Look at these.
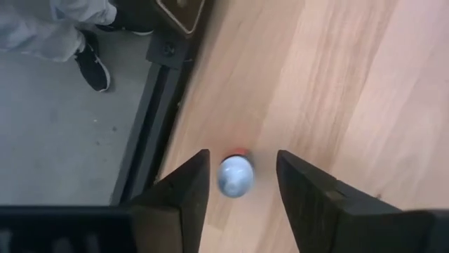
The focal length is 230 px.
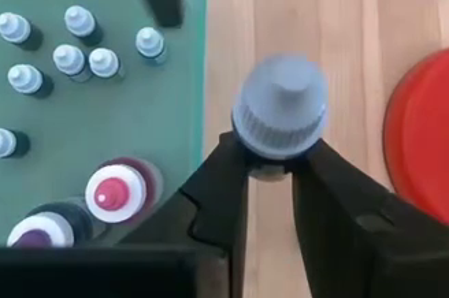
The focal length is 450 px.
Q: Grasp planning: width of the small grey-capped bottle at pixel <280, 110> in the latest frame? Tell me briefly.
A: Around 0.017 metres, I'd say.
